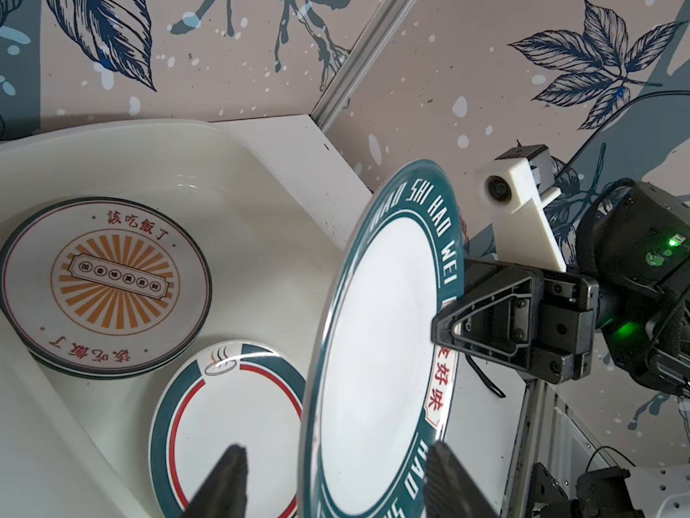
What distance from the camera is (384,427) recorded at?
0.614 feet

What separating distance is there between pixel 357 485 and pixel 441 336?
4.10 inches

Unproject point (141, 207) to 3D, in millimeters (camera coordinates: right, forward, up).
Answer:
(-226, 409, 54)

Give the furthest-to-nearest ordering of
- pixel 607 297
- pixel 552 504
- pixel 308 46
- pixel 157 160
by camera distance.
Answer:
1. pixel 308 46
2. pixel 552 504
3. pixel 157 160
4. pixel 607 297

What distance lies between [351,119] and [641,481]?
0.757 m

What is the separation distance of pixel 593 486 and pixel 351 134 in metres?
0.726

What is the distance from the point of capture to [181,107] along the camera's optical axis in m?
0.569

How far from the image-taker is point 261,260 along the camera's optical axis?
0.509 m

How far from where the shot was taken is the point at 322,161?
763 millimetres

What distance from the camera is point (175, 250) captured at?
418 mm

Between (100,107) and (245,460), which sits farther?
(100,107)

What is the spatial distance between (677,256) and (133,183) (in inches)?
20.26

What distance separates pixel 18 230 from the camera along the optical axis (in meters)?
0.322

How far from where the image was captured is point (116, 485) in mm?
228

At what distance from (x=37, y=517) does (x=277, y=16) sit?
0.614m

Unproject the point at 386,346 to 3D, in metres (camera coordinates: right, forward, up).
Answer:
(0.020, 0.189, -0.040)

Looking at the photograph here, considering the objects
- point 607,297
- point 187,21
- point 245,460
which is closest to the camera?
point 245,460

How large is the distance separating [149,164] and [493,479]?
62.0 cm

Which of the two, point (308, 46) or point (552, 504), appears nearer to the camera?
point (552, 504)

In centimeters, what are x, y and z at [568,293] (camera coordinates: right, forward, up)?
(14.8, 25.6, -2.1)

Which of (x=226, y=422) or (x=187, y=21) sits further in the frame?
(x=187, y=21)

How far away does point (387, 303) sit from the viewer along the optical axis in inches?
7.31

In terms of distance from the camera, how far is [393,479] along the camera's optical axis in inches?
7.37
